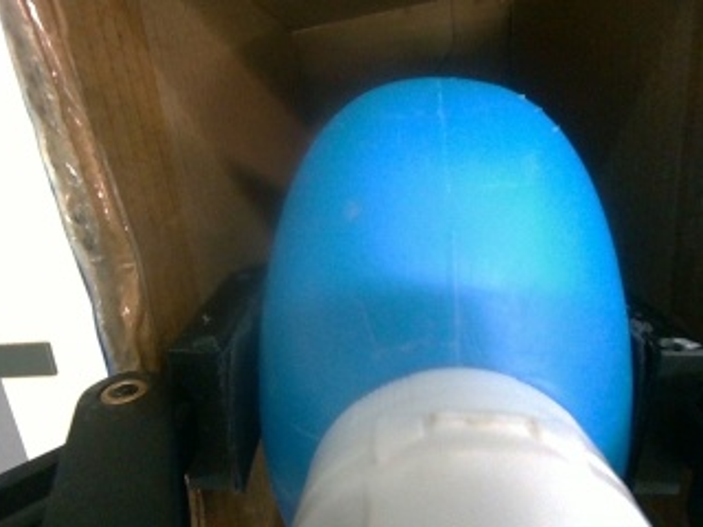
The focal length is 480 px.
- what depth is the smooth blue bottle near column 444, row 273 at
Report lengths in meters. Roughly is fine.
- Roughly 0.06 meters from the viewpoint.
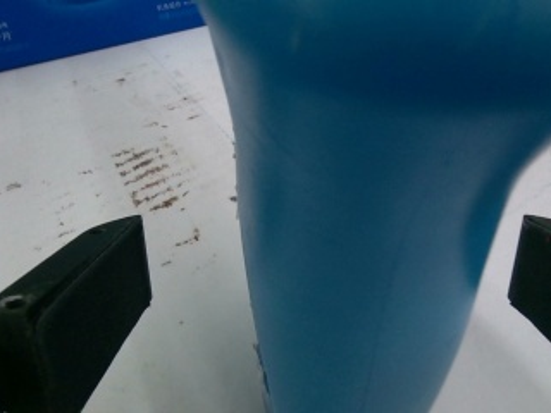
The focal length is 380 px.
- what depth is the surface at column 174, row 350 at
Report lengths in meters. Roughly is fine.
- Roughly 0.16 meters from the viewpoint.
